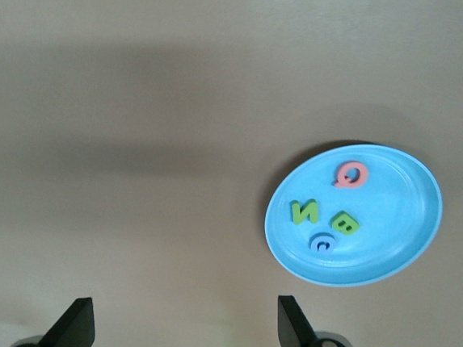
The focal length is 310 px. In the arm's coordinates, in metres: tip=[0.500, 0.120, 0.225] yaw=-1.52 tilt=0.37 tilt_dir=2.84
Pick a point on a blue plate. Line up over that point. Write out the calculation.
Blue plate: pixel (398, 211)
Going straight down, the gripper lands at: (221, 149)
Error right in the picture ≈ 0.218 m
Error up in the picture ≈ -0.072 m
Picture right, in the arm's axes = (cos(yaw), sin(yaw)) = (cos(-1.52), sin(-1.52)) = (0.051, -0.999)
Picture up, in the arm's axes = (-sin(yaw), cos(yaw)) = (0.999, 0.051)
Move = error right * picture right + error up * picture up = 0.218 * (0.051, -0.999) + (-0.072) * (0.999, 0.051) = (-0.061, -0.221) m
Target = tip + move = (0.500, 0.120) + (-0.061, -0.221) = (0.439, -0.101) m
Length of the move = sqrt((-0.061)^2 + (-0.221)^2) = 0.229 m
Already lined up (within 0.02 m)? 0.229 >= 0.02, so no
